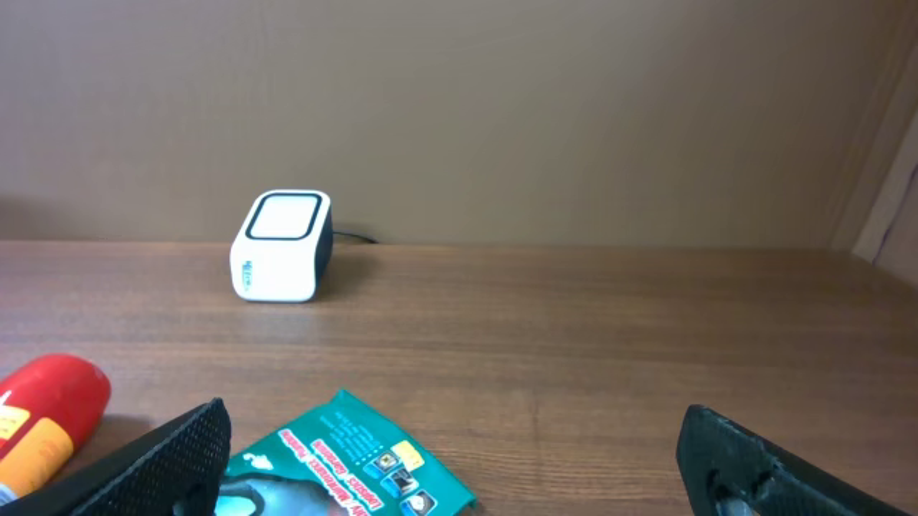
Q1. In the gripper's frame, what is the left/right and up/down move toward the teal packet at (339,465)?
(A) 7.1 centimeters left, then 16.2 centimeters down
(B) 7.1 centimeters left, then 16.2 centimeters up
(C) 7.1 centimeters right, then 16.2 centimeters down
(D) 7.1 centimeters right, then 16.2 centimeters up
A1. A

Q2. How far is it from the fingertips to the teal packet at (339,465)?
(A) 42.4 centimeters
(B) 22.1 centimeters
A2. B

